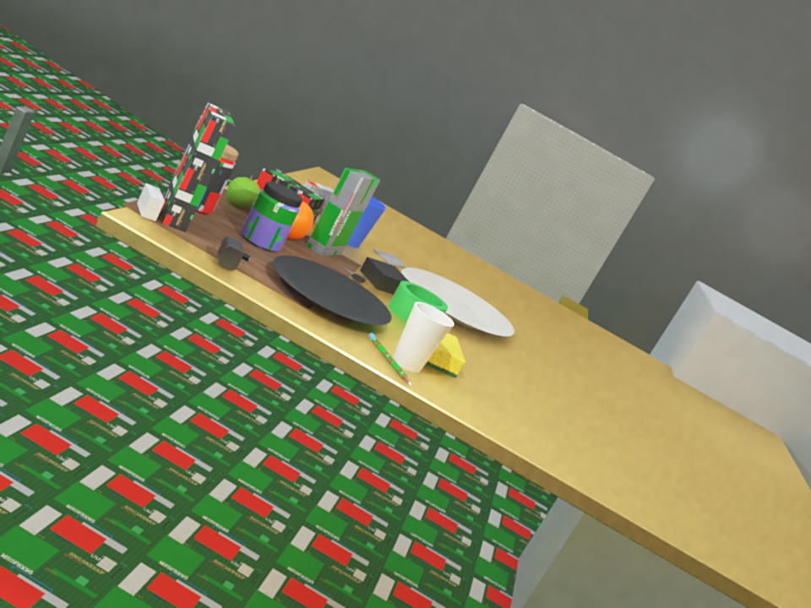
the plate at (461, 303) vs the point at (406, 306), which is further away plate at (461, 303)
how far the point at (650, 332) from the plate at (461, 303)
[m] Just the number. 2.86
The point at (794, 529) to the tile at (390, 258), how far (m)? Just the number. 0.96
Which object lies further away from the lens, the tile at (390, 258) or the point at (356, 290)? tile at (390, 258)
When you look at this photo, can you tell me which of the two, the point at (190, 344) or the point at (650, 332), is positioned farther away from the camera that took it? point at (650, 332)
